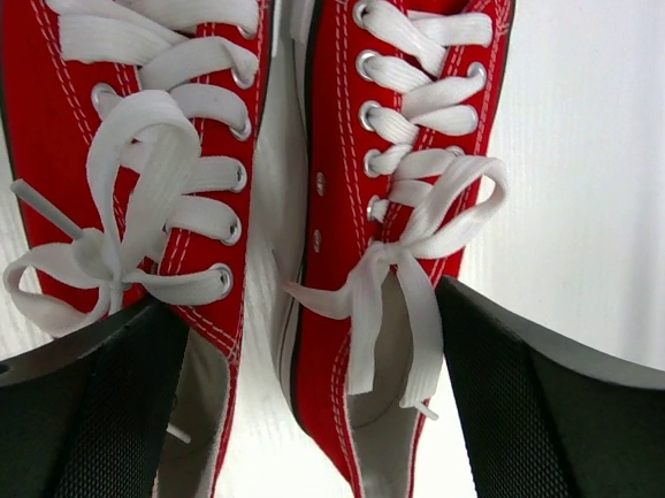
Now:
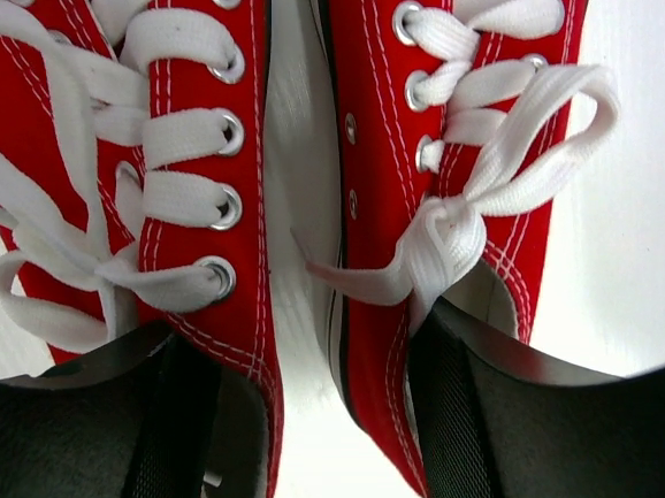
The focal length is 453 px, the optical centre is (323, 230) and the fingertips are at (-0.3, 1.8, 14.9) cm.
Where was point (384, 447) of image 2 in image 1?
[320, 439]
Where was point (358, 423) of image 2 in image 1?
[296, 423]
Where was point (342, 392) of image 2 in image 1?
[288, 389]
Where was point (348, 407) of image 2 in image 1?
[291, 404]
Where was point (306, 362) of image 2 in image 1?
[256, 371]
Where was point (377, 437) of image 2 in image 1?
[312, 431]
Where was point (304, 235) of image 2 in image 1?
[279, 258]
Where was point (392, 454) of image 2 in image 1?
[326, 444]
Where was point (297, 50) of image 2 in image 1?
[278, 116]
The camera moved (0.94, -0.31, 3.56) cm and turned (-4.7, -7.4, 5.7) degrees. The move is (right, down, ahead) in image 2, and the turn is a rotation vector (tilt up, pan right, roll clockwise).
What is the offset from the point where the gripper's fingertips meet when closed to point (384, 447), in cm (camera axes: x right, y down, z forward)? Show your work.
Same point in image 1: (320, 439)
Lens distortion: small
With the camera's turn undone = (320, 439) rotated by (4.7, 7.4, -5.7) degrees = (396, 394)
Disparity in y = 394 − 447 = -53 px
Pixels from centre = 394 − 230 = 164 px
Depth = (focal length × move down − pixels from centre × move ahead) / disparity = (453 × (-0.31) − 164 × 3.56) / (-53) = (-140.43 − 583.84) / (-53) = -724.27 / (-53) = 13.7 cm
Right of the camera = (x − centre x) × depth / focal length = (384 − 323) × 13.7 / 453 = 1.8 cm
Down from the camera = (y − centre y) × depth / focal length = (447 − 230) × 13.7 / 453 = 6.6 cm
From the fingertips = (right, down, depth) − fingertips = (1.8, 6.6, 13.7) − (-0.3, 1.8, 14.9) = (2.1, 4.8, -1.2) cm
Between the fingers? no
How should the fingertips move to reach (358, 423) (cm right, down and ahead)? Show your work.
Same point in image 1: (296, 423)
Lens distortion: small
With the camera's turn undone = (296, 423) rotated by (4.7, 7.4, -5.7) degrees = (371, 380)
Disparity in y = 380 − 423 = -43 px
Pixels from centre = 380 − 230 = 150 px
Depth = (focal length × move down − pixels from centre × move ahead) / disparity = (453 × (-0.31) − 150 × 3.56) / (-43) = (-140.43 − 534) / (-43) = -674.43 / (-43) = 15.7 cm
Right of the camera = (x − centre x) × depth / focal length = (358 − 323) × 15.7 / 453 = 1.2 cm
Down from the camera = (y − centre y) × depth / focal length = (423 − 230) × 15.7 / 453 = 6.7 cm
From the fingertips = (right, down, depth) − fingertips = (1.2, 6.7, 15.7) − (-0.3, 1.8, 14.9) = (1.5, 4.9, 0.8) cm
Between the fingers? no
